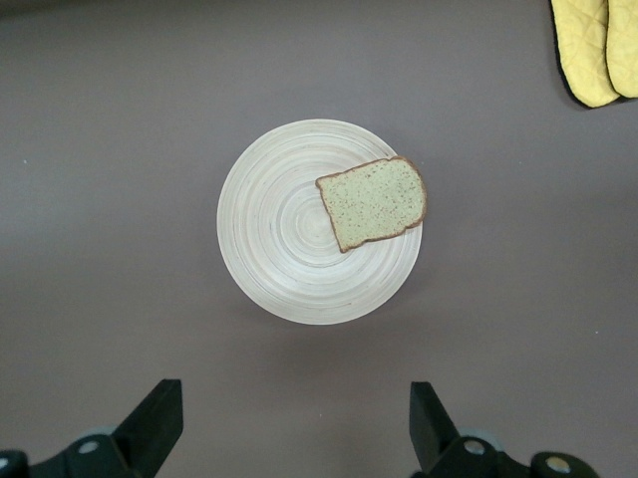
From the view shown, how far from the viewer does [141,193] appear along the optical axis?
1.949ft

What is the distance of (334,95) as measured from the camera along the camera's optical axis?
572mm

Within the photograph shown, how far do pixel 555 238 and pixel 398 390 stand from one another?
338mm

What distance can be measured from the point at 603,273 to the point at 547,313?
0.334 ft

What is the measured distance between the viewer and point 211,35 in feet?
1.854

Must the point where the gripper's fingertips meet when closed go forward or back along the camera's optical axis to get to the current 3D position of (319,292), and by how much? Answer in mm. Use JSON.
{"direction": "forward", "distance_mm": 429}

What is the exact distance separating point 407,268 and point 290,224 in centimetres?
18.7

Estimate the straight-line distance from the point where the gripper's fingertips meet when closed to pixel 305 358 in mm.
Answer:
469

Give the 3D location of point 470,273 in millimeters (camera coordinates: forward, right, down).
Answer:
(593, 228, 46)

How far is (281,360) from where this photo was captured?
61.8 cm

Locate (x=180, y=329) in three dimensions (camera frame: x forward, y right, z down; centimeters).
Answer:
(61.6, -22.6, 13.7)

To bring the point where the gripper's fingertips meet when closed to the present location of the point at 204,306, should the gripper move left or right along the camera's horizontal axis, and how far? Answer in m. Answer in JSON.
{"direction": "left", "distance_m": 0.176}

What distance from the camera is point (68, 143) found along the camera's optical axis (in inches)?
23.15

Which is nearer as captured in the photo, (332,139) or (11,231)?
(332,139)

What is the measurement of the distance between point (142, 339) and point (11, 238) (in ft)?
0.851

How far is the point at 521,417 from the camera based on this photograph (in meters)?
0.615

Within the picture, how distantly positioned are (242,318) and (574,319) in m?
0.518

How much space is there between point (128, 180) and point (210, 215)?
5.43 inches

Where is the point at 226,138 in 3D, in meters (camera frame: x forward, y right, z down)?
(0.583, -0.144, -0.158)

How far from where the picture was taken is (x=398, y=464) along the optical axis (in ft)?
2.065

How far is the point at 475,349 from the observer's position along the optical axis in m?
0.606

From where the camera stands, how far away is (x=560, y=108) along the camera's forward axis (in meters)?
0.561

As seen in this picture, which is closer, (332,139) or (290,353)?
(332,139)

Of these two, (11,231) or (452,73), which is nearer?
(452,73)

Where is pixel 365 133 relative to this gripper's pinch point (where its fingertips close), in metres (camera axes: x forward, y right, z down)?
(0.379, 0.071, -0.216)
